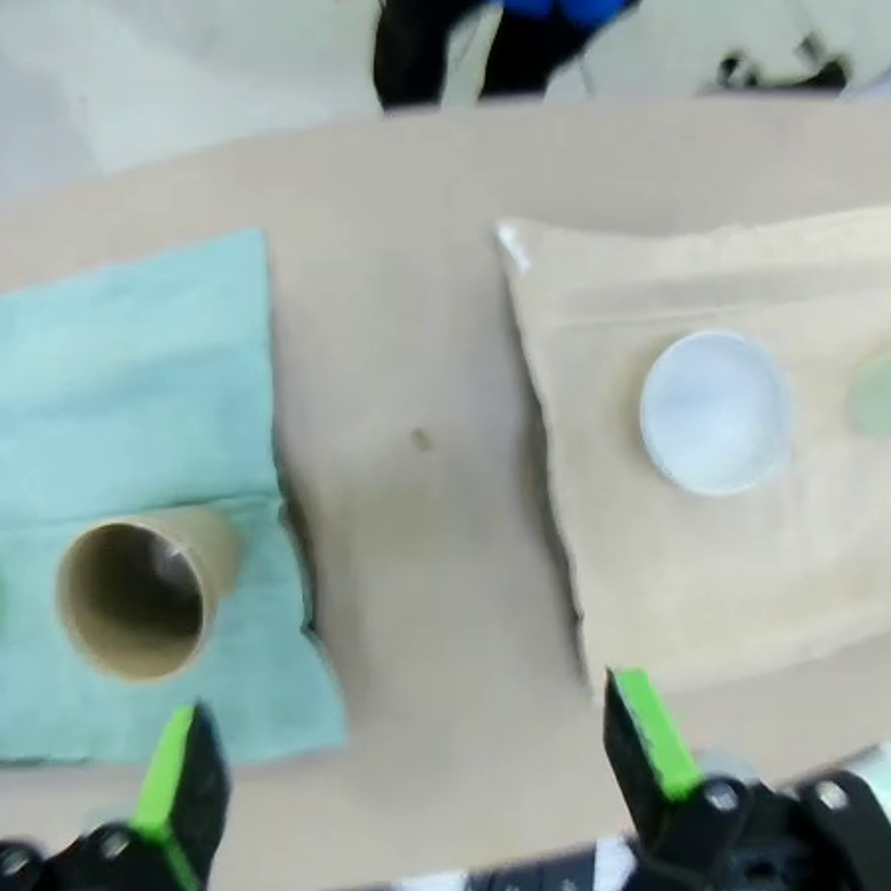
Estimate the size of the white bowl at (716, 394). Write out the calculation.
Real size ≈ 11.9 cm
Edge pixels: (715, 331), (715, 494)
Size in pixels = 494 − 331 = 163 px
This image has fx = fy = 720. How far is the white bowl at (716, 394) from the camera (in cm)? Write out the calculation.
Depth = focal length × real size / size in pixels = 720 × 11.9 / 163 = 52.6 cm
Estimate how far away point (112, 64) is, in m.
1.26
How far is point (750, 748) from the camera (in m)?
0.56
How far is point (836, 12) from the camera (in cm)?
144.2
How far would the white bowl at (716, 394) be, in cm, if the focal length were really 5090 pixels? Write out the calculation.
Depth = focal length × real size / size in pixels = 5090 × 11.9 / 163 = 371.6 cm
